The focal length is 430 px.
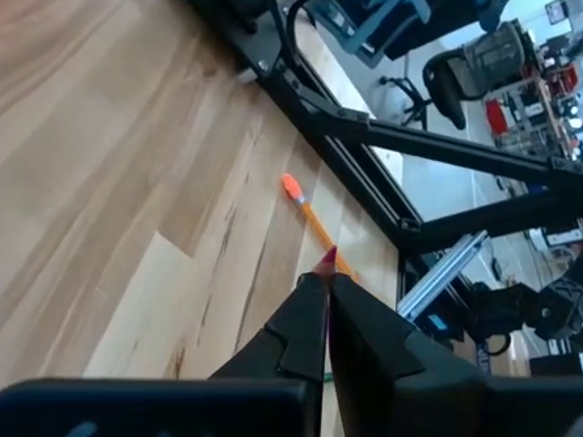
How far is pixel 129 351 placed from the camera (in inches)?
9.33

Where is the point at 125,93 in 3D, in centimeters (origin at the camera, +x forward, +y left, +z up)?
(28.5, 11.2, 8.4)

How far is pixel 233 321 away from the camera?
0.304 m

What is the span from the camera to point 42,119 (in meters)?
0.235

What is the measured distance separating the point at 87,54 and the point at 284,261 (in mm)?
213

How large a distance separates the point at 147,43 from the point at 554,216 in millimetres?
437

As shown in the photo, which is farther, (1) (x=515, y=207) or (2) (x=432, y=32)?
(1) (x=515, y=207)

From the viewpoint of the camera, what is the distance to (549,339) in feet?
2.028

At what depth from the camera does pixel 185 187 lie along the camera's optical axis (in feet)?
0.995

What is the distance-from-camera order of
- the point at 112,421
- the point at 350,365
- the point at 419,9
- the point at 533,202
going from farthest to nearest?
the point at 533,202, the point at 419,9, the point at 350,365, the point at 112,421

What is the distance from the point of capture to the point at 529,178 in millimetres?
430

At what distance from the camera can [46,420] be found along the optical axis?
0.036 m

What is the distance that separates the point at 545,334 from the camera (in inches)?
24.46

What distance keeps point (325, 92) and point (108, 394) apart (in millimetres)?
458

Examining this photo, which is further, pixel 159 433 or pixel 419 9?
pixel 419 9

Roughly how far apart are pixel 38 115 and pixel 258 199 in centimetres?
17.6

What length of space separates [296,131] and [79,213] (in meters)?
0.258

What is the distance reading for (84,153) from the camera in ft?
0.818

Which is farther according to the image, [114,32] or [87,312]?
[114,32]

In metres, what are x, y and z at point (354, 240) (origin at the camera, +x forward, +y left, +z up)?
(0.478, -0.071, -0.024)

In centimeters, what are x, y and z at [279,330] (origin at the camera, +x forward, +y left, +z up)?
(7.4, 0.2, -2.0)

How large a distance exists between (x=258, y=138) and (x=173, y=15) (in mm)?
121

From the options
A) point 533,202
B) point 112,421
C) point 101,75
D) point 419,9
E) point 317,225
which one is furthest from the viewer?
point 533,202
